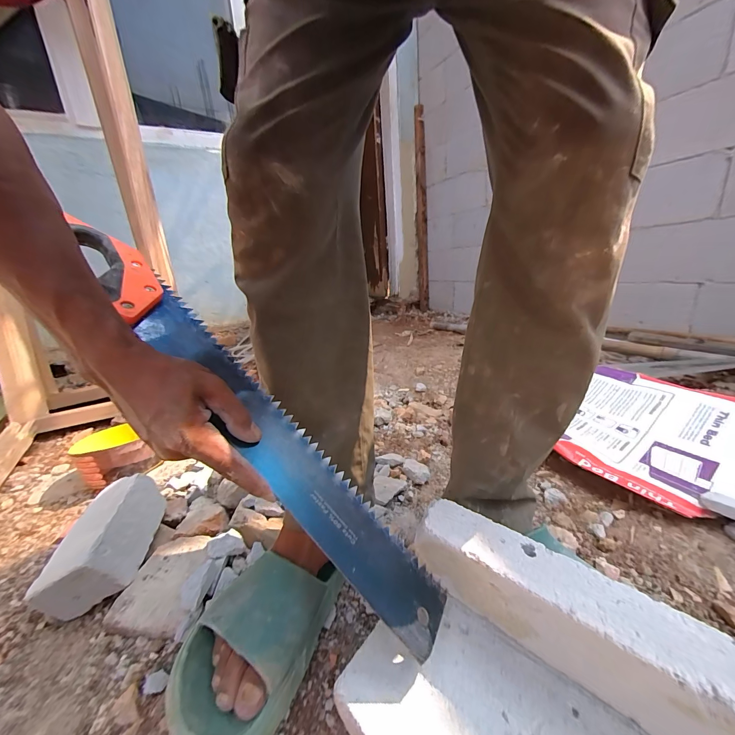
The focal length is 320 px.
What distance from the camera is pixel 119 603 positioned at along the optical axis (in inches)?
16.45

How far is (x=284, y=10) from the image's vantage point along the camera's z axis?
307mm

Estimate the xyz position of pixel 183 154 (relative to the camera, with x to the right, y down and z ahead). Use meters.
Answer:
(-0.894, -1.038, 1.582)

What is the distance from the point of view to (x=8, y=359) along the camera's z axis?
936mm

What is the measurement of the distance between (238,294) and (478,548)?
1.823 metres

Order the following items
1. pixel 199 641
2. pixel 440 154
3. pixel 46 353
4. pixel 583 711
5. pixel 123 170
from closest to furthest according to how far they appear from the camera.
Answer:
pixel 583 711
pixel 199 641
pixel 123 170
pixel 46 353
pixel 440 154

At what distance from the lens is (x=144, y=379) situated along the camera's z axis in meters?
0.252

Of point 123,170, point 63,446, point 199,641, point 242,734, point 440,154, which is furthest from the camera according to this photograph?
point 440,154

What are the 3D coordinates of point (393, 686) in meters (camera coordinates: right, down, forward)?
(0.021, 0.260, 0.265)

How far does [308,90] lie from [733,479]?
33.04 inches

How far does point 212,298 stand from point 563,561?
178.5 centimetres

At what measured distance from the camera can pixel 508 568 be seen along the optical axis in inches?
10.32

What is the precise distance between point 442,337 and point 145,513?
1.429 metres

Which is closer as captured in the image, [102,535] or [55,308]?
[55,308]

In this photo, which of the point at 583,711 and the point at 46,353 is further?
the point at 46,353

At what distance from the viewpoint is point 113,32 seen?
3.681ft

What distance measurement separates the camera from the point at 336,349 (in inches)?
15.63

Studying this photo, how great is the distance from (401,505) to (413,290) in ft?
6.434

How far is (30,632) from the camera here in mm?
427

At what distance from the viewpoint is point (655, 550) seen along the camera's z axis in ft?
1.478

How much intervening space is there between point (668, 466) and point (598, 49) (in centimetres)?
66.4

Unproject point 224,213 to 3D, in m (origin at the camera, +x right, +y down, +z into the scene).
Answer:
(-0.784, -0.841, 1.777)

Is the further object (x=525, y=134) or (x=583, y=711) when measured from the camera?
(x=525, y=134)
